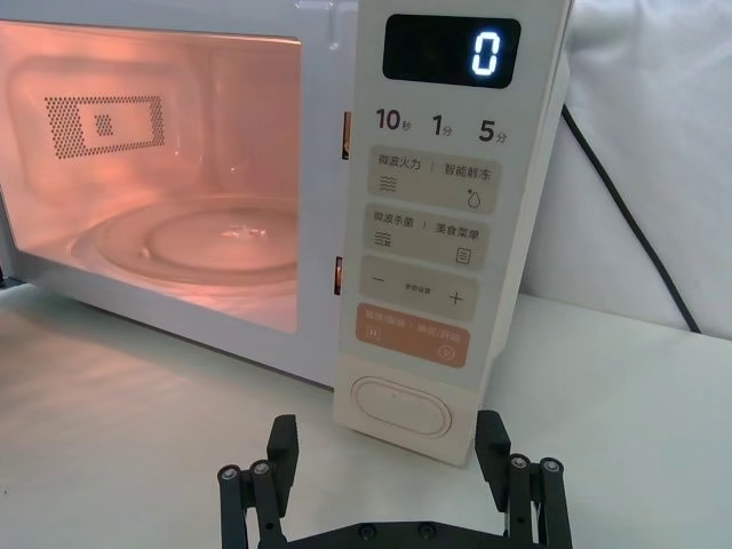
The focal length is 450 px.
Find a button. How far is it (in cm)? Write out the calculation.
Location: (400, 407)
Edges: (352, 389), (450, 425)
Size in pixels = sqrt((450 - 352)^2 + (425 - 389)^2) = 104 px
True size ≈ 5.8 cm
Distance = focal length * true size / size in pixels = 450 * 5.8 / 104 = 25.1 cm
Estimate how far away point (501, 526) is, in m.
0.233
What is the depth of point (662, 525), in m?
0.243
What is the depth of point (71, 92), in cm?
41.6
